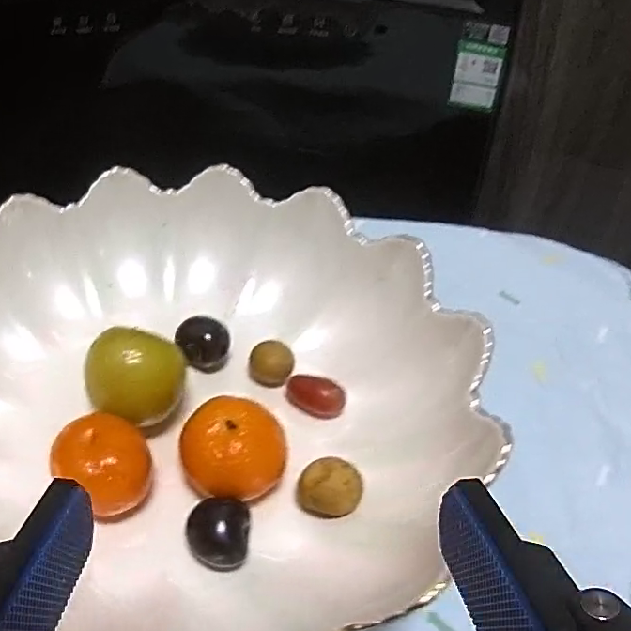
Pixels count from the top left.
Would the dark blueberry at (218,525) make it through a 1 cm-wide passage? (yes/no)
No

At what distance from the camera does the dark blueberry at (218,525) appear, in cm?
Around 21.5 cm.

